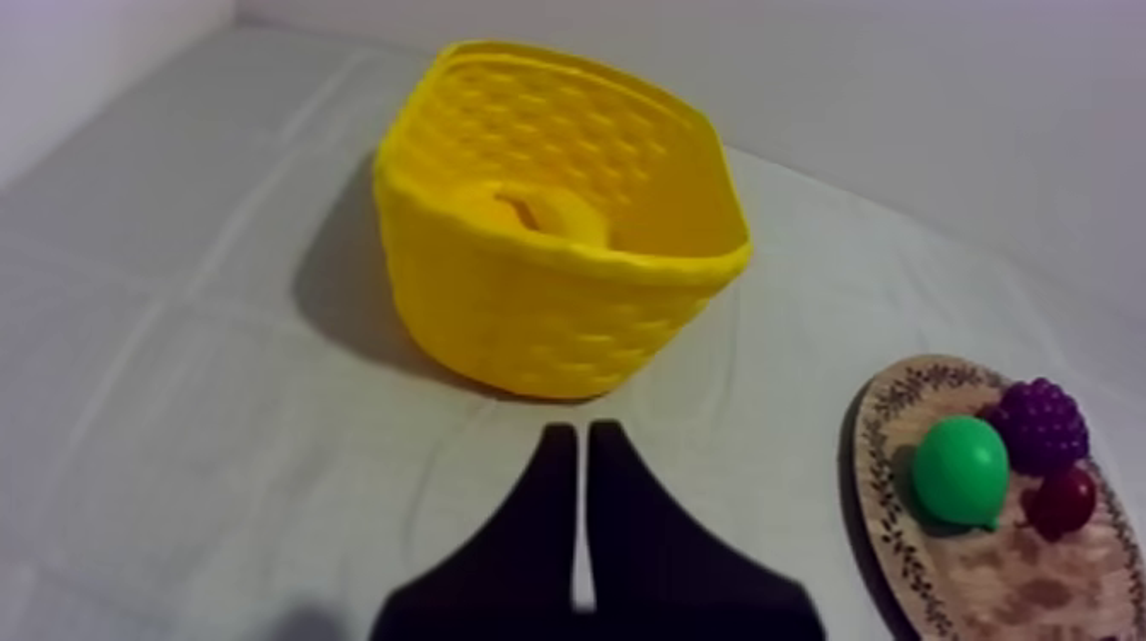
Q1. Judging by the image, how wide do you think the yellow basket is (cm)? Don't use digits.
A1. Eighteen centimetres.

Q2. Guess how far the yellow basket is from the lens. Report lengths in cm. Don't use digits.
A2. Thirty-two centimetres.

